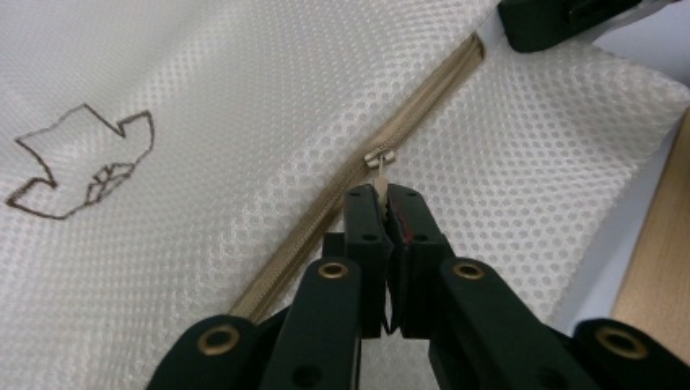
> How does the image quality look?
A bit soft and grainy
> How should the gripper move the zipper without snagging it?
Hold the pull tab firmly and draw it slowly along the line of the teeth while the fabric is kept taut.
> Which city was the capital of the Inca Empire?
Cusco was the capital of the Inca Empire.
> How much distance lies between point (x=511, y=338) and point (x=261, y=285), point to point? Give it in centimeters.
7.0 centimeters
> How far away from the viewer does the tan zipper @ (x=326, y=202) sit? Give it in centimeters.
10.9 centimeters
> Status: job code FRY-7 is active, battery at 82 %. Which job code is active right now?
The active job code is FRY-7.
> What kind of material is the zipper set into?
The zipper is set into a white mesh fabric.
